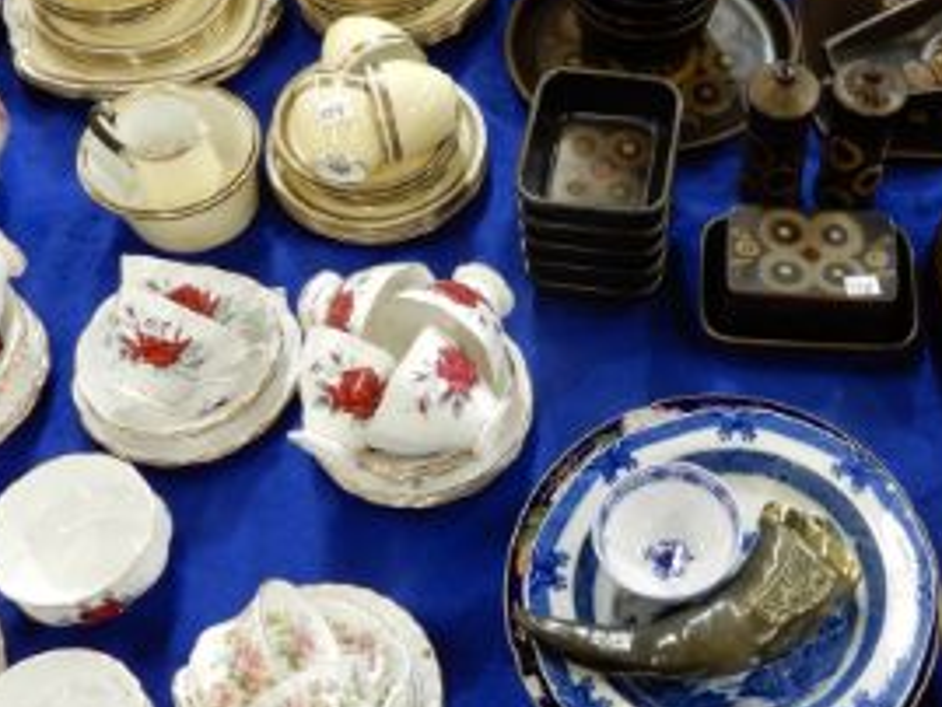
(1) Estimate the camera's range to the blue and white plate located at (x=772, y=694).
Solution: 101.8 centimetres.
